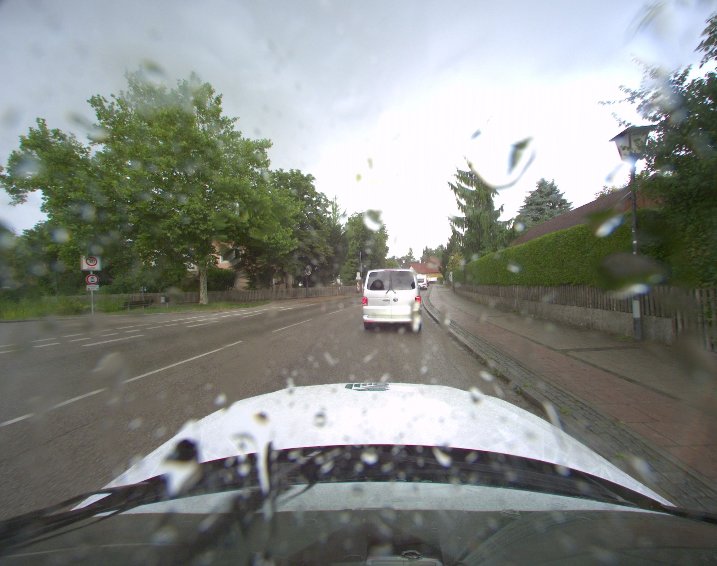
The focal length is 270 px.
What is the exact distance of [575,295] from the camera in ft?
23.8

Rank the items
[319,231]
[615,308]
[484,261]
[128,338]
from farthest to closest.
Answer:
[319,231] → [484,261] → [128,338] → [615,308]

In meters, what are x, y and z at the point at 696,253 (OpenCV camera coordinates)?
(5.32, -0.44, 4.29)

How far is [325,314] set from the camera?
13397 millimetres

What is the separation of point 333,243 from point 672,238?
23840 mm

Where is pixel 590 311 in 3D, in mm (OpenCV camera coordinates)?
(5674, 743, 6706)

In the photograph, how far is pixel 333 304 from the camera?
741 inches

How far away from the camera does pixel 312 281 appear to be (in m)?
26.8

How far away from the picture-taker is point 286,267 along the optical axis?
22.3 m

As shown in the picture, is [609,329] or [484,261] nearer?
[609,329]

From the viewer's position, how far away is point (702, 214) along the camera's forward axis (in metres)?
4.31

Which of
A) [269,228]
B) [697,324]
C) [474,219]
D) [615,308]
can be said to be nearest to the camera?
[697,324]

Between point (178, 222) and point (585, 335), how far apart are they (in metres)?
17.1

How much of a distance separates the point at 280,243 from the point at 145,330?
8.95 meters

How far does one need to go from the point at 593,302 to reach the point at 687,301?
223 centimetres

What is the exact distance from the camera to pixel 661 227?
5.38m

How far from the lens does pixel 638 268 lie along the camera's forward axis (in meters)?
5.37

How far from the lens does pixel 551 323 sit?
764cm

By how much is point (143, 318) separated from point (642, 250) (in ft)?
61.1

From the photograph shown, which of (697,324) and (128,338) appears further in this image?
(128,338)

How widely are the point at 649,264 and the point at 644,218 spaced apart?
2.98 feet

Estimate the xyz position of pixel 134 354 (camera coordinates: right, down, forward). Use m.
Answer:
(-5.20, 1.63, 6.07)

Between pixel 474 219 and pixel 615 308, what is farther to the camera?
pixel 474 219
